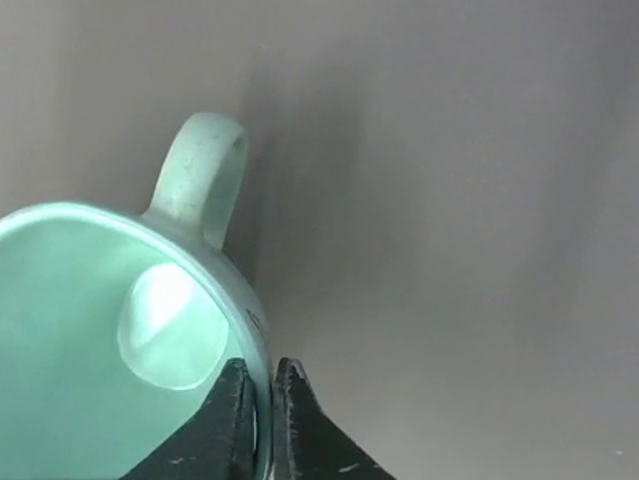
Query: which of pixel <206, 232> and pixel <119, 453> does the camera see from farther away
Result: Pixel <119, 453> is more distant.
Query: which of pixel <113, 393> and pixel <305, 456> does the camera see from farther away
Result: Pixel <113, 393> is more distant.
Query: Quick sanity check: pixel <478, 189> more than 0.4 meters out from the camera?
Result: no
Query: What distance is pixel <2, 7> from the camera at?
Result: 0.179 meters.
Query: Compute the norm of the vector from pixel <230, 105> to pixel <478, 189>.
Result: Around 0.071 meters, point to point.
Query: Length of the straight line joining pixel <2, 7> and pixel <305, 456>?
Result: approx 0.162 meters
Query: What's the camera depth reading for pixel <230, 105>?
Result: 0.176 meters or so.
